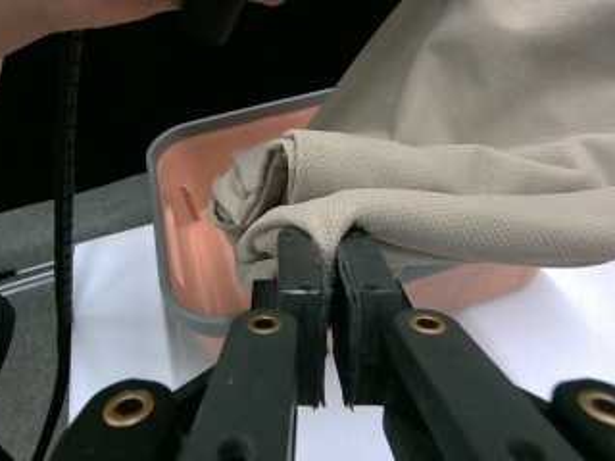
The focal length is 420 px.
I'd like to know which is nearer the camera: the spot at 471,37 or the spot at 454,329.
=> spot at 454,329
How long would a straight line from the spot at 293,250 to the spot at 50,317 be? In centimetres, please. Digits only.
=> 126.6
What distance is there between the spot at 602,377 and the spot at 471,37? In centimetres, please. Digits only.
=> 23.0
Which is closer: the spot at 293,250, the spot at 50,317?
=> spot at 293,250
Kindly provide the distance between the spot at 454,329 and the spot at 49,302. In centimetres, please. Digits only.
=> 133.5
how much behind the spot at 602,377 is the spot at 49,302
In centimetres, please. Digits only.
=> 88.6
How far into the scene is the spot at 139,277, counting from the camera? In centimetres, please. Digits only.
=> 34.1
